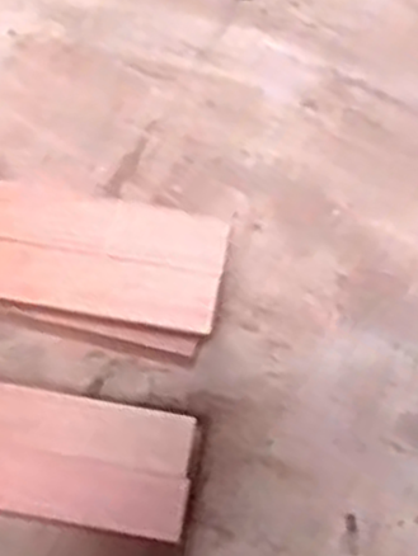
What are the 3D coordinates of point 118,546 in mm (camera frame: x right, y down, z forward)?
(-48, 143, 561)

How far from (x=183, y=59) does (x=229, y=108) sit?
0.047 meters

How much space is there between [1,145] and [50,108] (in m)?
0.039

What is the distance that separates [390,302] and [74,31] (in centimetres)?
26.9

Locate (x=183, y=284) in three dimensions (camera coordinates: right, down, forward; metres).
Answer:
(-0.013, 0.003, 0.505)

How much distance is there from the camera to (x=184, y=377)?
0.591 meters

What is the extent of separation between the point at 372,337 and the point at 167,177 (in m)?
0.159

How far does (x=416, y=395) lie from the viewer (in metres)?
0.581

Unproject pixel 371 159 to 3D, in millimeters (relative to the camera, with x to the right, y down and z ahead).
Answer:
(101, -74, 625)

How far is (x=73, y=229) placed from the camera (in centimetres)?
51.7

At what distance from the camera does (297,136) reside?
24.81 inches

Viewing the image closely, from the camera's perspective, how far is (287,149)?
63.0 centimetres

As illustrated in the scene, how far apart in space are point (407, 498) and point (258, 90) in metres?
0.263

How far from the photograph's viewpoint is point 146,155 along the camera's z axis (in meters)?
0.634

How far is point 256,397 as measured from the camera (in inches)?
23.08

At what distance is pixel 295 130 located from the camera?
632 mm

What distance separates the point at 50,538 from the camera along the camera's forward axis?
56.2 cm
